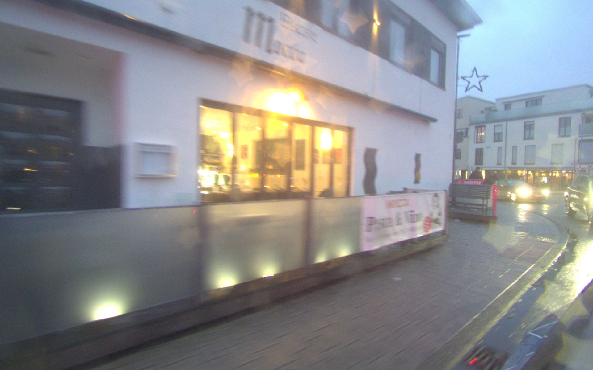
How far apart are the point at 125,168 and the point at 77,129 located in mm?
1301

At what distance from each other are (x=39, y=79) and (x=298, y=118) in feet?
14.6

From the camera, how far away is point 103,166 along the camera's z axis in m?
4.99

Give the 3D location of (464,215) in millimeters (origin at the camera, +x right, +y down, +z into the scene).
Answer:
(5687, 1095, 10147)

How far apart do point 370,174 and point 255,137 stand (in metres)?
5.40

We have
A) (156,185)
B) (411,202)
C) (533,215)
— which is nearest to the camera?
(156,185)

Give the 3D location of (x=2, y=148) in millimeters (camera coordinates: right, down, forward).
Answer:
(-4093, -444, 4327)

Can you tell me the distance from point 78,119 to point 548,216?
1369 centimetres

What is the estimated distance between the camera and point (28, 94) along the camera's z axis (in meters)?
4.47

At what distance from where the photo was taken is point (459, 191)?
40.5ft

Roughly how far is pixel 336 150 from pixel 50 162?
672 cm

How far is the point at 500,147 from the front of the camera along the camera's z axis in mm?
43594

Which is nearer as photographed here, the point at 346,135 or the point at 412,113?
the point at 346,135

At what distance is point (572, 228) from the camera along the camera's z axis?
867 cm

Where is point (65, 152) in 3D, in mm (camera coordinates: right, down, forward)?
(-3564, -437, 4819)

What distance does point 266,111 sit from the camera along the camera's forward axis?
20.0 feet

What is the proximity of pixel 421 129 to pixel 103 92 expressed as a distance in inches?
370

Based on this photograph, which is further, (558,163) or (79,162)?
(558,163)

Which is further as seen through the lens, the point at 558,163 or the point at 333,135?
the point at 558,163

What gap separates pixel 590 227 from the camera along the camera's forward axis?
9.25 metres

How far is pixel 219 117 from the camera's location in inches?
371

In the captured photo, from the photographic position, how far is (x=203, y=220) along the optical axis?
5039 mm

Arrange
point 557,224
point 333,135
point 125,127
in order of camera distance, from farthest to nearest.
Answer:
1. point 557,224
2. point 333,135
3. point 125,127
